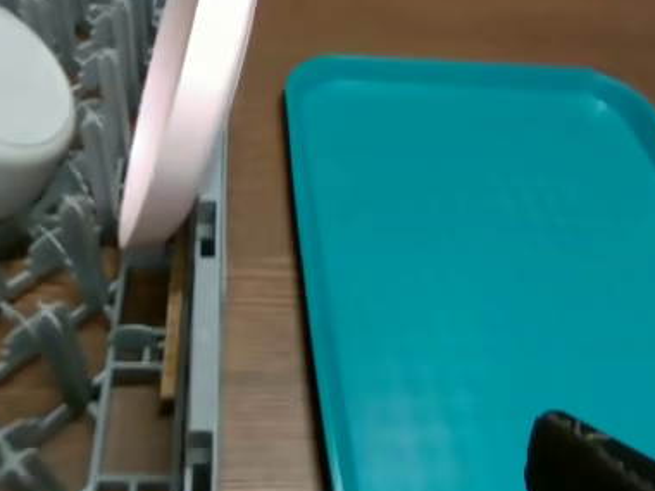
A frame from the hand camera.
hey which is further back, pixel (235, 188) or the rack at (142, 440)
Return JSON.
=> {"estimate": "pixel (235, 188)"}
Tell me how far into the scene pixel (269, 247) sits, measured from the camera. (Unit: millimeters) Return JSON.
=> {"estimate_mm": 341}
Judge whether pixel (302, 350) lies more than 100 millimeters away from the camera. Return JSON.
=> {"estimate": true}
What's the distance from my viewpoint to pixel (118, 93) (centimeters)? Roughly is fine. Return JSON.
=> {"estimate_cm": 29}
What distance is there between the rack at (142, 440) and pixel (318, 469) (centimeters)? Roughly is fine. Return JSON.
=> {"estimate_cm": 8}
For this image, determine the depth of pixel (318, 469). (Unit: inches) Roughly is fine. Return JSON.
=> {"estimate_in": 11}
